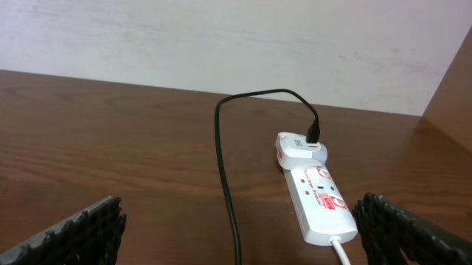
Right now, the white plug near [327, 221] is 217 millimeters from the gripper tips.
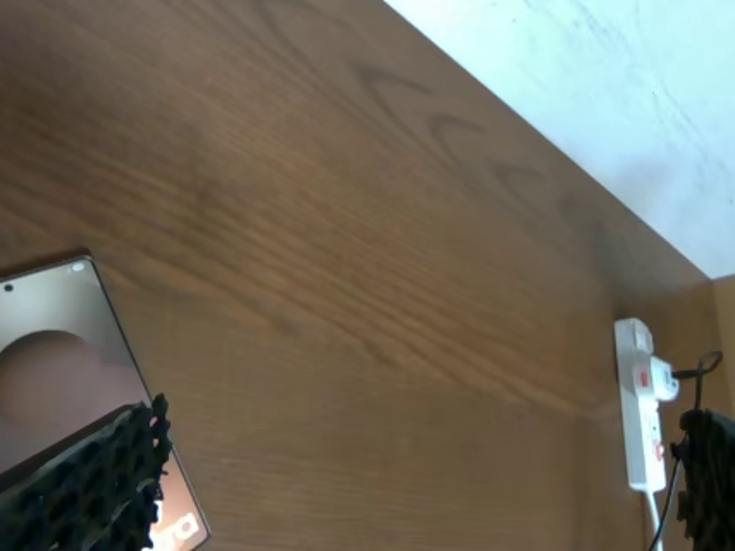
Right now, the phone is 252 millimeters from the gripper tips.
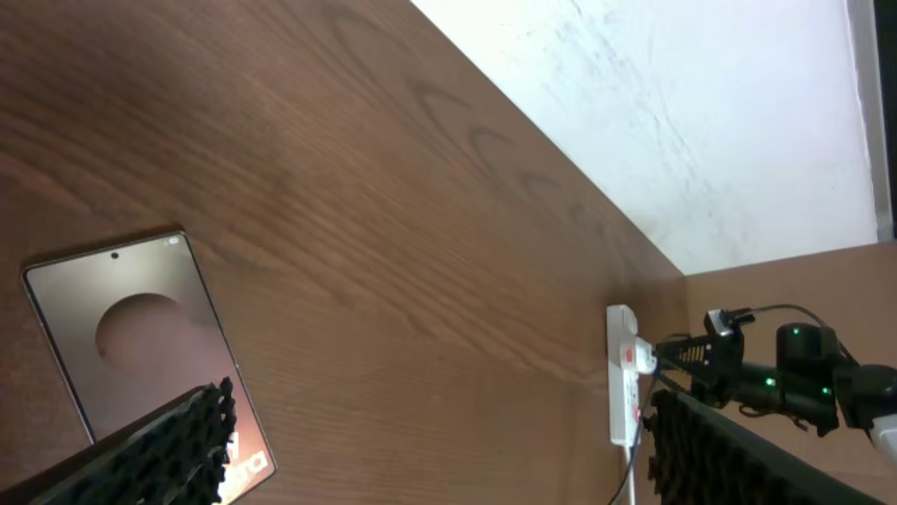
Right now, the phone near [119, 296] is 234 millimeters from the gripper tips.
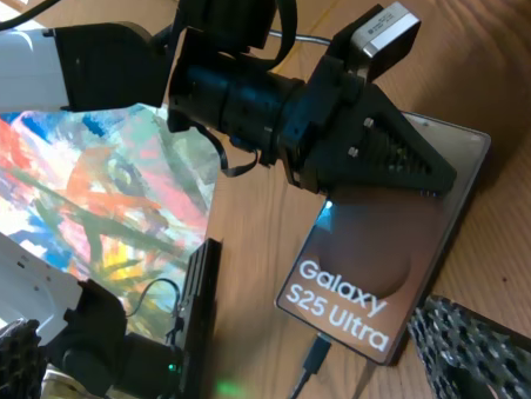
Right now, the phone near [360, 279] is 173 millimeters from the gripper tips.
